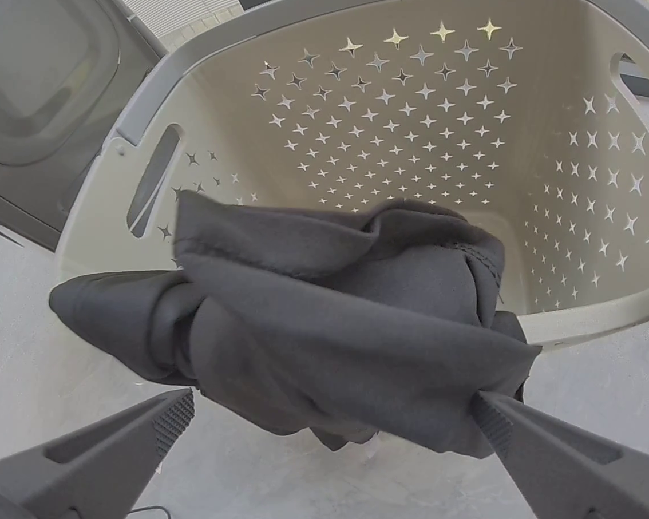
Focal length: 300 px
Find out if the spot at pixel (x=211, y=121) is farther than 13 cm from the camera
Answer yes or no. yes
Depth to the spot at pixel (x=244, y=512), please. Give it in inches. 14.7 in
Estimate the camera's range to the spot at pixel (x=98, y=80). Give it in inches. 13.6 in
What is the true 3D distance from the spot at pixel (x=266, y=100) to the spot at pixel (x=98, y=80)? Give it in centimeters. 31.7 cm
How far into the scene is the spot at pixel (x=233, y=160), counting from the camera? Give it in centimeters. 31.9 cm
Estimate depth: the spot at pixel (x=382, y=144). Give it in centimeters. 33.7 cm
